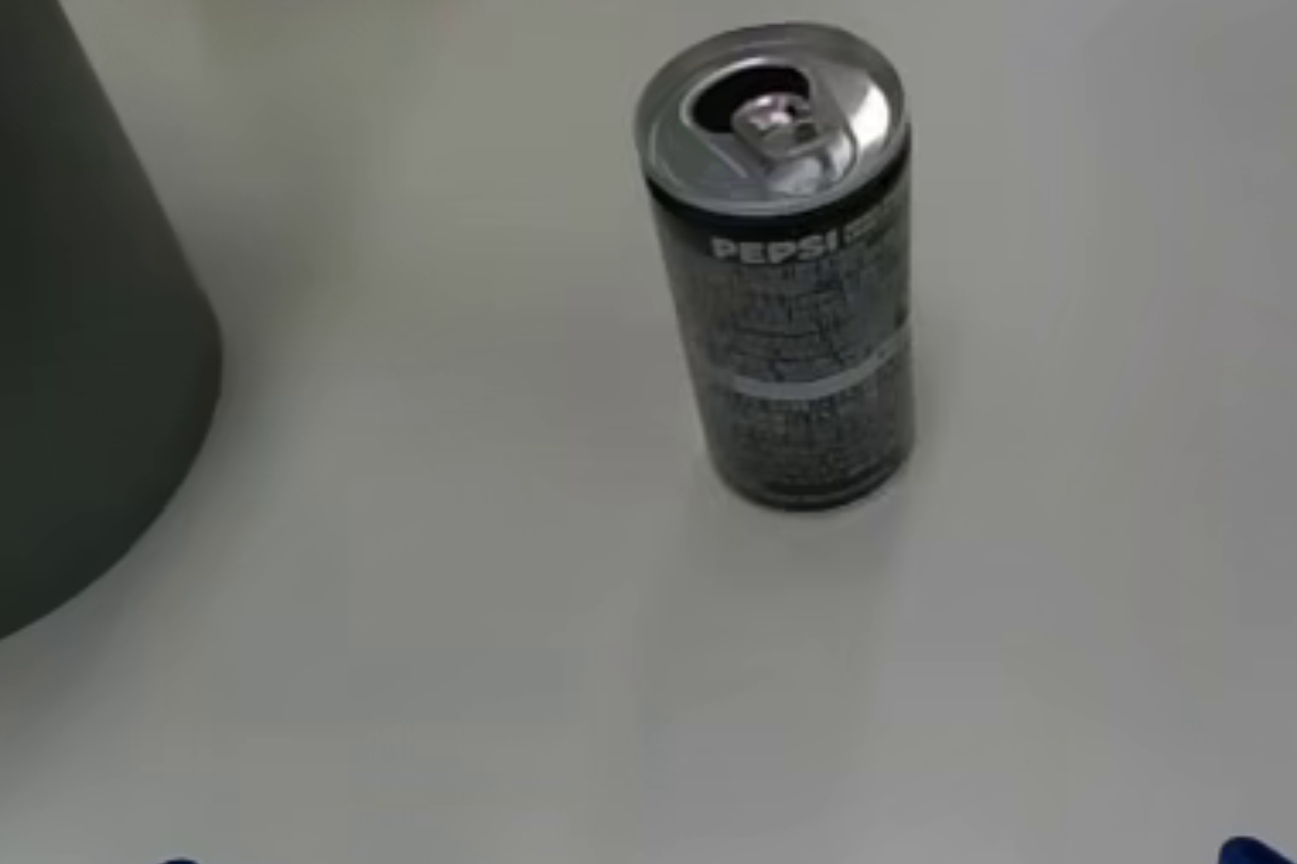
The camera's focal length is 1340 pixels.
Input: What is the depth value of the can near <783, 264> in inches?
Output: 9.9
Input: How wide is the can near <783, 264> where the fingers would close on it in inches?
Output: 1.9
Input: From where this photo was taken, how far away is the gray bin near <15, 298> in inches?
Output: 11.1
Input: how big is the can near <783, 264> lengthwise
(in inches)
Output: 4.3
